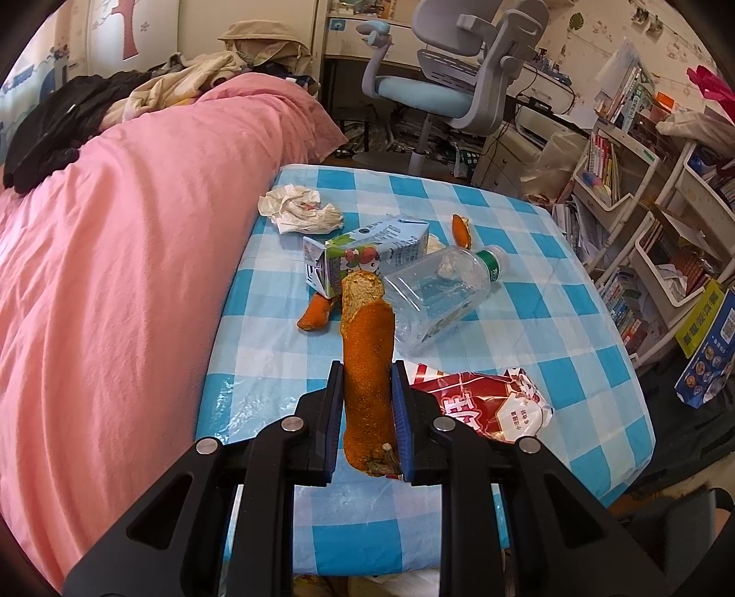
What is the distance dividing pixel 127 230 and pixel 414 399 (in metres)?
0.301

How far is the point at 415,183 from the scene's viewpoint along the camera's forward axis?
433 mm

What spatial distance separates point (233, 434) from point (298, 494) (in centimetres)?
6.2

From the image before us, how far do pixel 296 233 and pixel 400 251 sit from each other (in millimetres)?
129

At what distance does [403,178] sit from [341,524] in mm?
464

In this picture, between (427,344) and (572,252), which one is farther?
(572,252)

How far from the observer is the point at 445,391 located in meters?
0.203

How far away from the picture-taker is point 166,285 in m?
0.190

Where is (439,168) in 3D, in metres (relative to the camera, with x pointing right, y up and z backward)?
(0.311, 0.547, -1.071)

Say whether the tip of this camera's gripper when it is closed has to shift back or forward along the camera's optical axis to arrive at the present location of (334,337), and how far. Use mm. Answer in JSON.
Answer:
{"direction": "forward", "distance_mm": 107}

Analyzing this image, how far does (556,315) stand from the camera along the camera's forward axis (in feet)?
0.974

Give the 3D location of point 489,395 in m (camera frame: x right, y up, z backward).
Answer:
(0.094, -0.074, -0.191)

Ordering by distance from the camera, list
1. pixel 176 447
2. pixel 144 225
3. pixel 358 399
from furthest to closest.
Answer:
pixel 144 225, pixel 176 447, pixel 358 399

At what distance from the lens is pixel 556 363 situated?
252 mm

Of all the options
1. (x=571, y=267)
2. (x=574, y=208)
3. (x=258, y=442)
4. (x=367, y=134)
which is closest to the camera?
(x=258, y=442)

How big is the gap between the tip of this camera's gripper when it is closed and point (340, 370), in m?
0.018

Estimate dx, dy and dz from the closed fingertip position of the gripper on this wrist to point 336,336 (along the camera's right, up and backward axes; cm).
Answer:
(-2.5, 0.2, -10.8)

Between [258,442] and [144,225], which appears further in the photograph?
[144,225]

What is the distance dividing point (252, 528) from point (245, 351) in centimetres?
18.7

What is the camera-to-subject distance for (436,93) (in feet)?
1.881

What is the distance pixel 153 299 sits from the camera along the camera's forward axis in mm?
177

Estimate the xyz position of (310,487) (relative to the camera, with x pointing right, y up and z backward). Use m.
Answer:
(-0.037, -0.127, -0.156)

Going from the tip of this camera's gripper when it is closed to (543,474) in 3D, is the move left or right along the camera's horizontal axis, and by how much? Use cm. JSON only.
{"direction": "right", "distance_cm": 4.6}

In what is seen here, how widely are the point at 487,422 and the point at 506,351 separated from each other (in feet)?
0.322

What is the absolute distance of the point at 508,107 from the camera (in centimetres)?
104.2

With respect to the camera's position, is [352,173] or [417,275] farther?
[352,173]

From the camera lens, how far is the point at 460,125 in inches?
23.90
